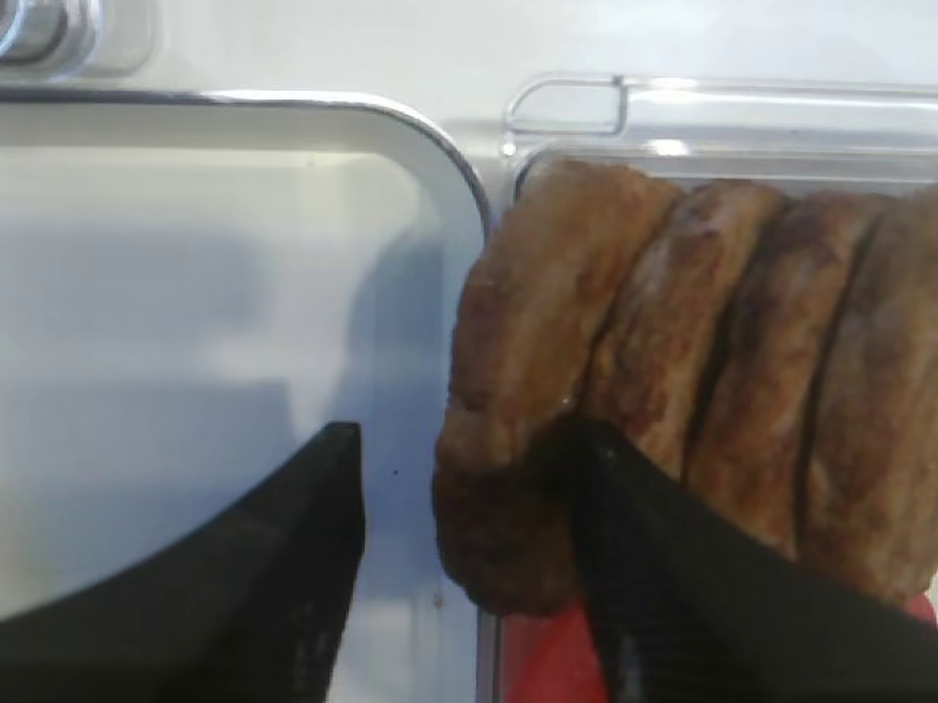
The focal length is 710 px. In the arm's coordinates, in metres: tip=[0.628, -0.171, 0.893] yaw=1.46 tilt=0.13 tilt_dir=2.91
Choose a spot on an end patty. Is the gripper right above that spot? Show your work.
End patty: at (535, 381)
Where the gripper would land: (470, 476)
Offset right in the image ~ 0.010 m
Offset up in the image ~ 0.018 m
Image right, in the arm's axes = (cos(yaw), sin(yaw)) = (cos(1.46), sin(1.46)) = (0.111, 0.994)
Image up, in the arm's axes = (-sin(yaw), cos(yaw)) = (-0.994, 0.111)
Move = offset right * image right + offset up * image up = 0.010 * (0.111, 0.994) + 0.018 * (-0.994, 0.111) = (-0.017, 0.012) m
Target = tip + move = (0.628, -0.171) + (-0.017, 0.012) = (0.611, -0.159) m
Distance to move = sqrt((-0.017)**2 + 0.012**2) = 0.021 m
Lined up (within 0.02 m)? 0.021 >= 0.02, so no
